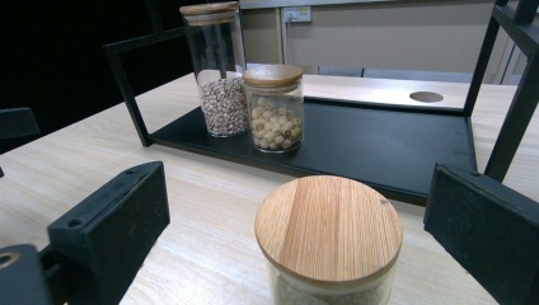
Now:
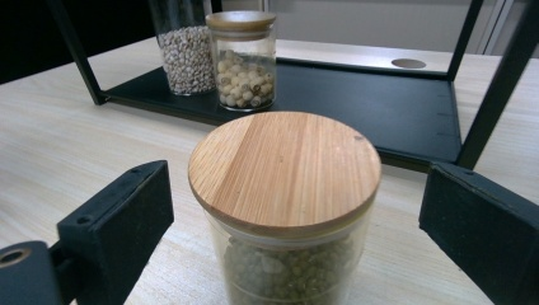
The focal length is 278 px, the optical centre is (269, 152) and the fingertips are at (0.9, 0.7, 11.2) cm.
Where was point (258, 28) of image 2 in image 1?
[288, 83]
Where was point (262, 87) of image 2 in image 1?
[292, 131]
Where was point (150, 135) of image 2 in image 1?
[194, 176]
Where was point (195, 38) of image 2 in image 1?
[231, 89]
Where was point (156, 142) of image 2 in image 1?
[201, 183]
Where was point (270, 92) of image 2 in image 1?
[298, 134]
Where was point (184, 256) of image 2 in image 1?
[237, 289]
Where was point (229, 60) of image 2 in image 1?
[261, 107]
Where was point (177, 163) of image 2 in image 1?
[221, 203]
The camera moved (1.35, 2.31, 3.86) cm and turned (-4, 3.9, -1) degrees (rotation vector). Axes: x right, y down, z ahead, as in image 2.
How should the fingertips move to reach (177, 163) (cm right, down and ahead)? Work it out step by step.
Match in image 1: (221, 203)
Lens distortion: small
Without the rotation = (221, 203) rotated by (4, -3.9, 1) degrees = (201, 183)
Parallax in x = 201 - 177 = 24 px
Pixels from centre = 201 - 269 = -68 px
Depth = (focal length * move right - pixels from centre * move ahead) / parallax = (278 * 1.35 - (-68) * 3.86) / 24 = (375.3 - (-262.48)) / 24 = 637.78 / 24 = 26.6 cm
Right of the camera = (x - centre x) * depth / focal length = (177 - 269) * 26.6 / 278 = -8.8 cm
Down from the camera = (y - centre y) * depth / focal length = (163 - 152) * 26.6 / 278 = 1.1 cm
From the fingertips = (right, down, depth) - fingertips = (-8.8, 1.1, 26.6) - (0.9, 0.7, 11.2) = (-9.7, 0.4, 15.4) cm
Would closing now pinch that exact spot? no
